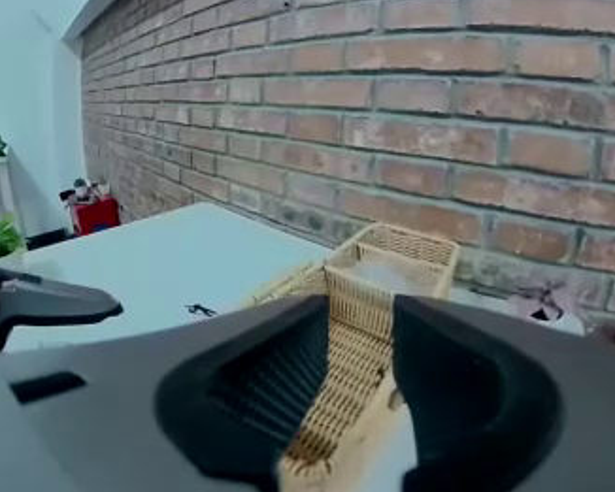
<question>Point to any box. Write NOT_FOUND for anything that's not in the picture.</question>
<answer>x=355, y=328</answer>
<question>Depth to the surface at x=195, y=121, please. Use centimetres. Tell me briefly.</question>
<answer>The surface at x=195, y=121 lies at roughly 66.1 cm from the camera.</answer>
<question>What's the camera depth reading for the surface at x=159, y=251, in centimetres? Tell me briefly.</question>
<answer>The surface at x=159, y=251 appears at a camera distance of 49.7 cm.</answer>
